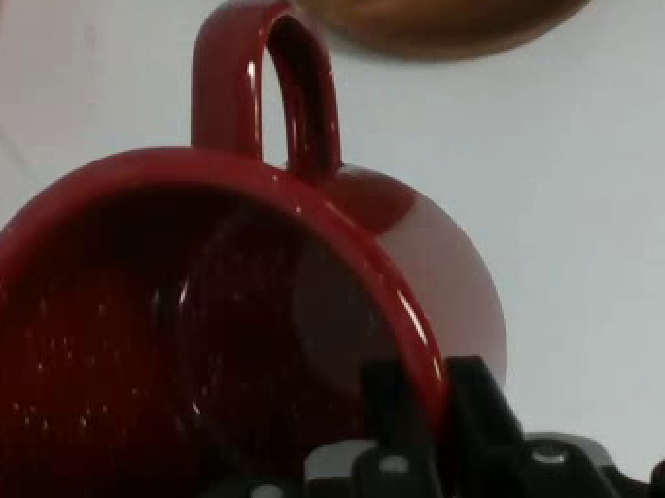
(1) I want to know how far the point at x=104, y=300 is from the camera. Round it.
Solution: about 24 cm
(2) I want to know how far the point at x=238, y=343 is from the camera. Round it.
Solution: about 26 cm
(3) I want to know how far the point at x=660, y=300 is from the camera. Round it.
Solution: about 39 cm
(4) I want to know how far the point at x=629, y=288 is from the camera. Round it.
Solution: about 39 cm
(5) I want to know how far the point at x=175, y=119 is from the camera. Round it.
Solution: about 41 cm
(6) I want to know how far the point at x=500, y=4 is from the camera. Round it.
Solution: about 40 cm
